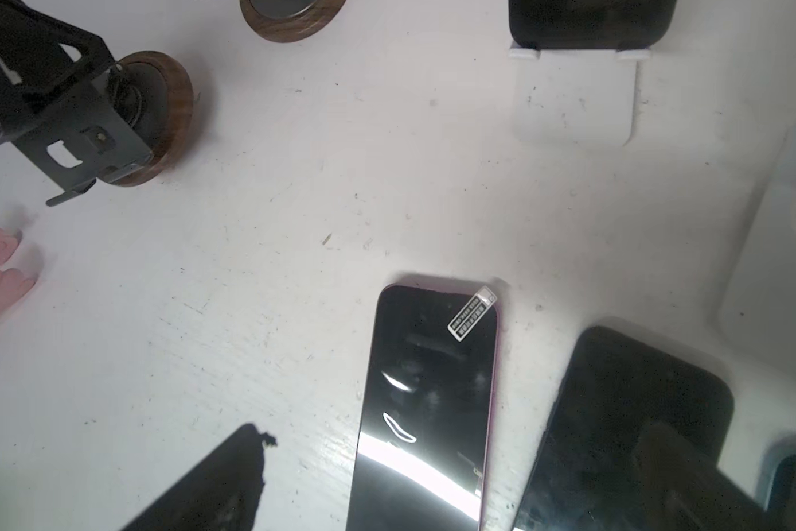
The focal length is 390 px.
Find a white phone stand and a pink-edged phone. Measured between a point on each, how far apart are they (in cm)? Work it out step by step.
White phone stand: at (574, 91), depth: about 22.1 cm
Pink-edged phone: at (425, 419), depth: about 20.8 cm
Gap across the image: about 18.9 cm
Depth gap = 22.1 - 20.8 = 1.3 cm
Distance = sqrt(gap across the image^2 + depth gap^2) = sqrt(18.9^2 + 1.3^2) = 18.9 cm
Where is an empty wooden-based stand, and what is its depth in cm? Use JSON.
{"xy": [157, 115], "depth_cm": 25.8}
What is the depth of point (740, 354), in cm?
18.6
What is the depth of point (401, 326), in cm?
21.7
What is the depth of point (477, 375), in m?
0.203
